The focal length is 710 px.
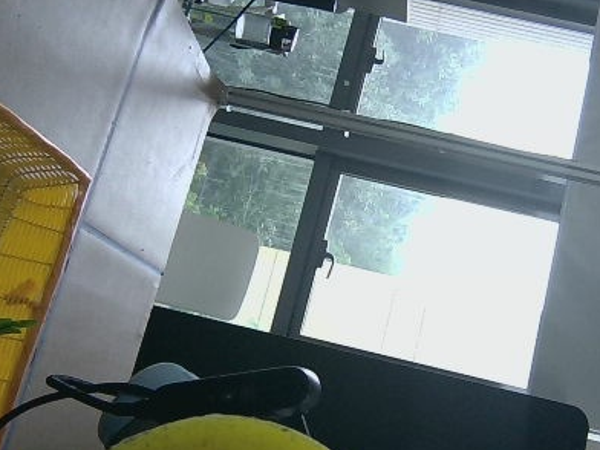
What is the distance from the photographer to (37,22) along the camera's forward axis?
2.718ft

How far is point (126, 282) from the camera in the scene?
1.257 meters

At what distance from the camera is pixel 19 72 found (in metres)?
0.812

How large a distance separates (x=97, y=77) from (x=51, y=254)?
27.0 cm

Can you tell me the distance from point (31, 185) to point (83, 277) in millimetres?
261

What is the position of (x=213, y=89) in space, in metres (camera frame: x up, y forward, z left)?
(0.273, 1.475, 0.173)

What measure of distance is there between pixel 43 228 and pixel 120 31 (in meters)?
0.327

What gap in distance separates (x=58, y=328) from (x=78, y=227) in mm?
146

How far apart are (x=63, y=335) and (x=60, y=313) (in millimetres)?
46

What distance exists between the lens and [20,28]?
0.799 meters

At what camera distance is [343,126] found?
1450 millimetres

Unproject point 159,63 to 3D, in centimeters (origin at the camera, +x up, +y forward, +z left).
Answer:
(26.1, 119.0, 22.5)

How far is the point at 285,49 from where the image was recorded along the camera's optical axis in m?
1.501

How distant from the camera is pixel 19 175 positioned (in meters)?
0.825

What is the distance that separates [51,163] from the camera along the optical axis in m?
0.812

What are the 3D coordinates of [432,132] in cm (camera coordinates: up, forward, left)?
(18.9, 144.0, -26.9)

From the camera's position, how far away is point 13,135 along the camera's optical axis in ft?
2.384

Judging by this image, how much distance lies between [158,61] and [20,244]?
1.482 feet
